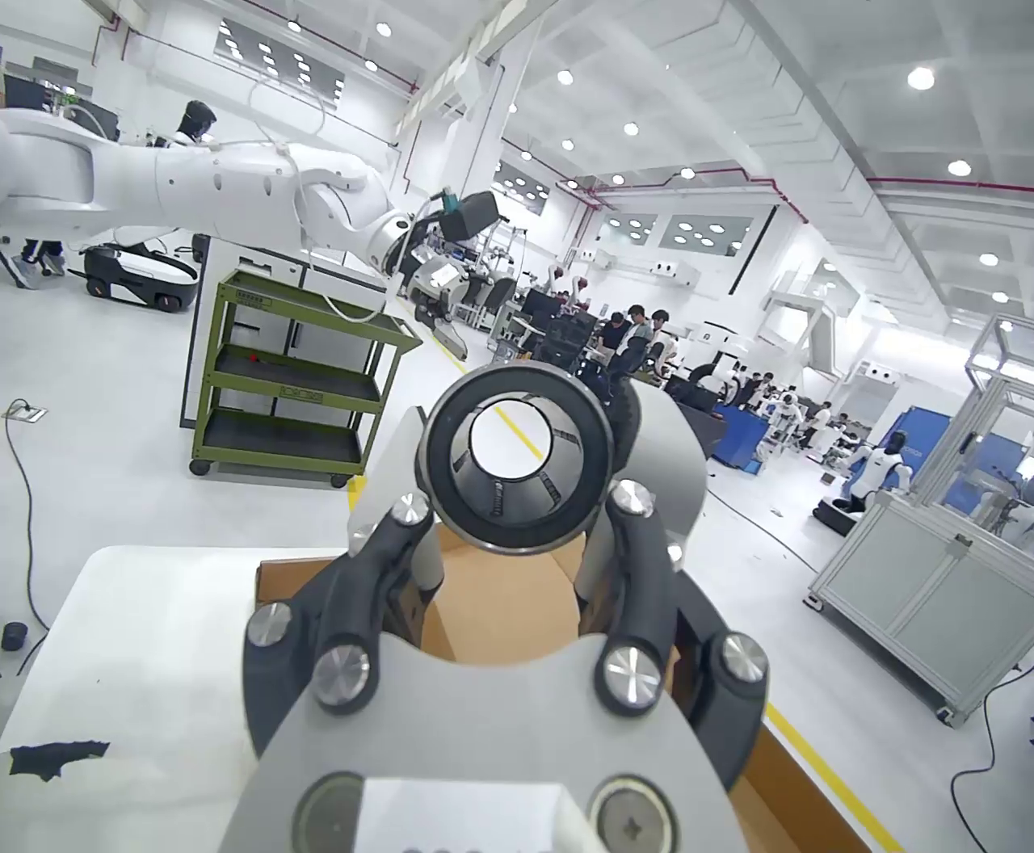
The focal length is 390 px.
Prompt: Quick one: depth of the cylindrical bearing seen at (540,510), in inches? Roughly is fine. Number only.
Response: 4

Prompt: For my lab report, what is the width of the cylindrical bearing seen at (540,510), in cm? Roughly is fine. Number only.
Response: 5

